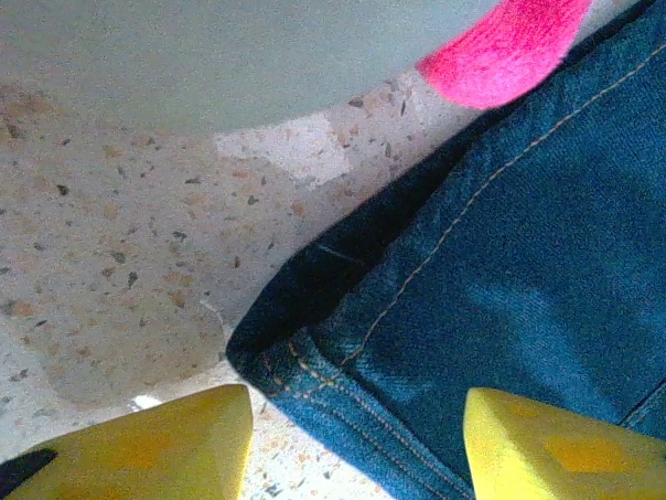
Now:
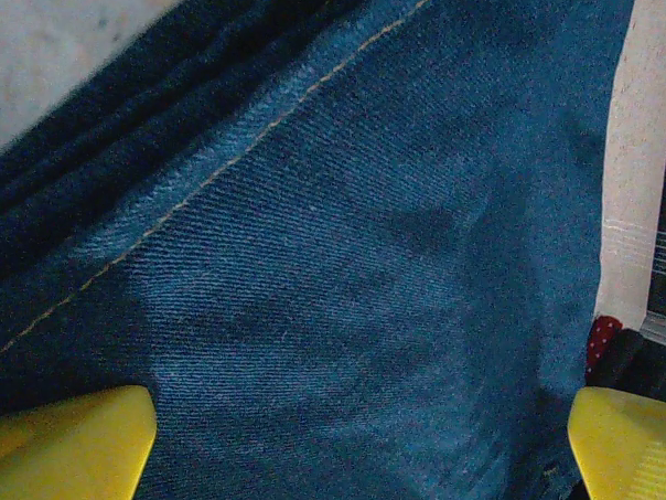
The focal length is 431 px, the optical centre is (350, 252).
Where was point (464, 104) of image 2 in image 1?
out of view
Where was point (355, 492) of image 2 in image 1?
out of view
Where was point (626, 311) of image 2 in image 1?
out of view
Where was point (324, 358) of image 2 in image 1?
out of view
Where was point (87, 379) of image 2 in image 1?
moved
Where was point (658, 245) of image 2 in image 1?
out of view
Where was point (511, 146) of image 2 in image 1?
out of view
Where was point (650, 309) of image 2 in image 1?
out of view
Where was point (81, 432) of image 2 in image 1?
on the gripper
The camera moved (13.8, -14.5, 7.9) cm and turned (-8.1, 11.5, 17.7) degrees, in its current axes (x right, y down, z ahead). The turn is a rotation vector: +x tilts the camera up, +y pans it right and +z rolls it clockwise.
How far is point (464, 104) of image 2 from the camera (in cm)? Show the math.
In image 1: out of view, so can't triangulate
Estimated depth ≈ 13.3 cm
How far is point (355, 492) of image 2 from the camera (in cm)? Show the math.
In image 1: out of view, so can't triangulate
Estimated depth ≈ 16.0 cm
